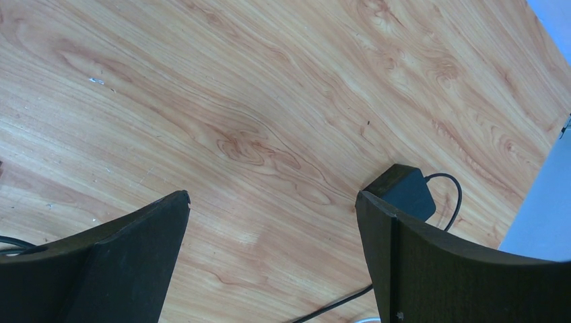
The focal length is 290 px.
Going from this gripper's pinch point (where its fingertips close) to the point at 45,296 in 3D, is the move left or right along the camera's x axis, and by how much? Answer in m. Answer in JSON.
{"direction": "left", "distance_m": 0.044}

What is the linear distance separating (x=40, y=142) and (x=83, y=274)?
0.604 feet

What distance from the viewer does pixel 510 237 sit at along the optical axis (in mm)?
480

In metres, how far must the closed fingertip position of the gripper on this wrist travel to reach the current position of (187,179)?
0.120

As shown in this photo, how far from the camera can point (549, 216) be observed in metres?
0.451

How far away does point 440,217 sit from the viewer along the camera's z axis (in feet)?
1.185

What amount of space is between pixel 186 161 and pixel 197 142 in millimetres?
18

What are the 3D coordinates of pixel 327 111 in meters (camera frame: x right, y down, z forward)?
(0.043, -0.047, 0.282)

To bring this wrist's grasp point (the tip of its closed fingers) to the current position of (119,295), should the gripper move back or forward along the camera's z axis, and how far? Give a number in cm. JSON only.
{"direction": "back", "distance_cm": 6.2}

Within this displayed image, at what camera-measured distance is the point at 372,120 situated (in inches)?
11.88

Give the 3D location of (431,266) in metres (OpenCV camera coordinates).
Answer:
(0.039, 0.028, 0.075)

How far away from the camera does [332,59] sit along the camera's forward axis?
27.5cm

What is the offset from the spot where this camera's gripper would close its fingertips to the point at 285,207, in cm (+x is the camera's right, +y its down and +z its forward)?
(0.8, 2.7, 13.2)

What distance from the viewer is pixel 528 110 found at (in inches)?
15.44

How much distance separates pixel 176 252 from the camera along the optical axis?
0.134 m

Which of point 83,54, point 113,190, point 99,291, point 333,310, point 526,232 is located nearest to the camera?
point 99,291

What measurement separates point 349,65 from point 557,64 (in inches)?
13.34

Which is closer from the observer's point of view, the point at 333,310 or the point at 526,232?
the point at 333,310

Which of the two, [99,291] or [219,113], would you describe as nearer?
[99,291]

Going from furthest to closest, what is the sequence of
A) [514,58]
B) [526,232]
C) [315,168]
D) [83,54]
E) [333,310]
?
[526,232]
[514,58]
[333,310]
[315,168]
[83,54]

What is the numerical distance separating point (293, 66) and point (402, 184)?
0.158 metres

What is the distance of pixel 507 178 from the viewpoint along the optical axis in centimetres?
39.8

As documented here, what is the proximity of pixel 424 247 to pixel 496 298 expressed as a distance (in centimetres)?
2.5

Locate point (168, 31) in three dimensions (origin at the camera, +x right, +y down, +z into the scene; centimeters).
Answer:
(-8.8, -9.8, 22.1)

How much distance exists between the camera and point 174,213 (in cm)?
13.1

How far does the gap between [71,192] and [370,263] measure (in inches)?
8.51

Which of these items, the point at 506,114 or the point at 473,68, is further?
the point at 506,114
